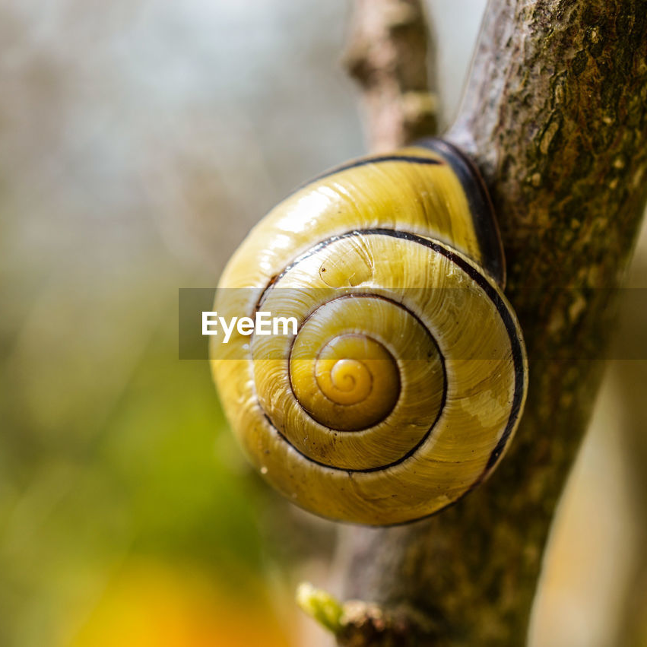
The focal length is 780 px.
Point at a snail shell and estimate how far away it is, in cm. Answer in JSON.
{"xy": [373, 340], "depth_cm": 4.2}
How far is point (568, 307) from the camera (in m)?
0.047
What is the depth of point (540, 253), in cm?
4.6
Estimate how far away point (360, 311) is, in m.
0.042
